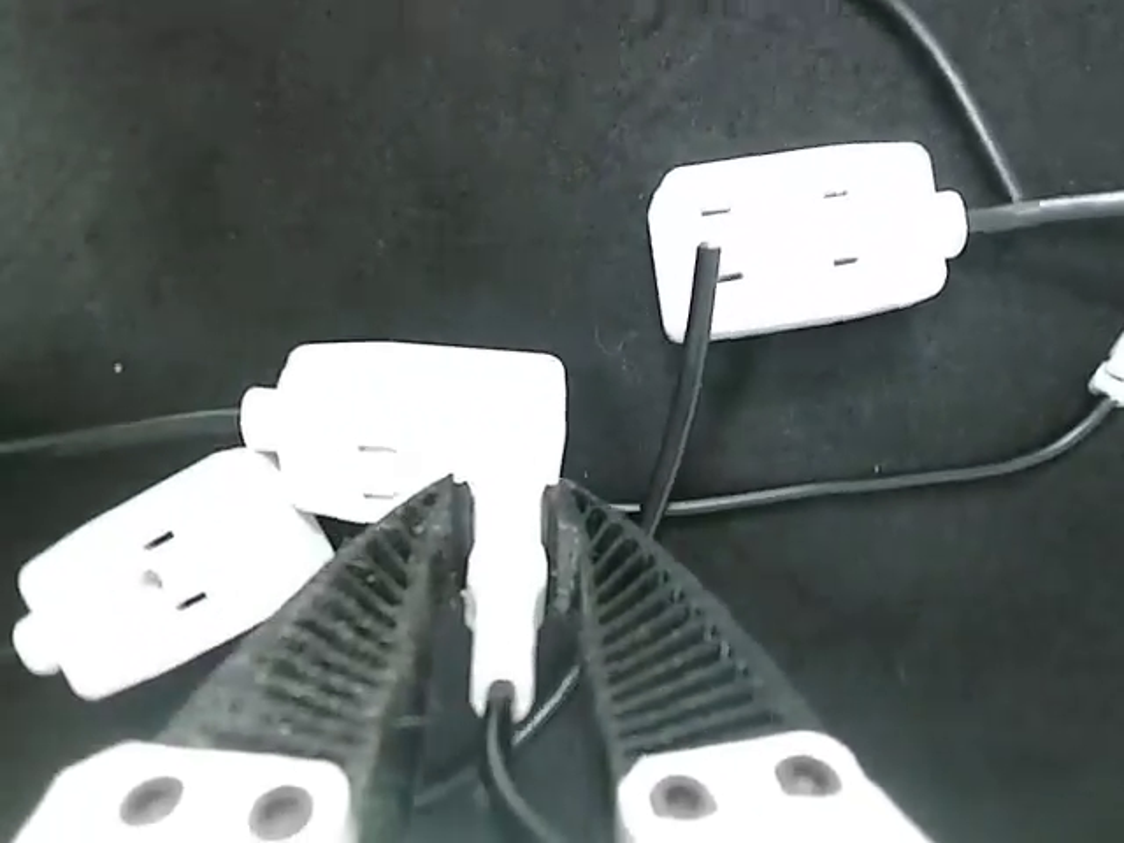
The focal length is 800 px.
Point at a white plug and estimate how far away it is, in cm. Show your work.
Location: (185, 566)
Edge pixels: (122, 505), (203, 653)
Span in pixels = √((203 - 122)² + (653 - 505)²) = 169 px
Actual span ≈ 3.3 cm
Depth = focal length × actual span / span in pixels = 800 × 3.3 / 169 = 15.6 cm
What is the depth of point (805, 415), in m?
0.161
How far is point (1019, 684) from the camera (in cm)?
16.3
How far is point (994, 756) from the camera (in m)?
0.164
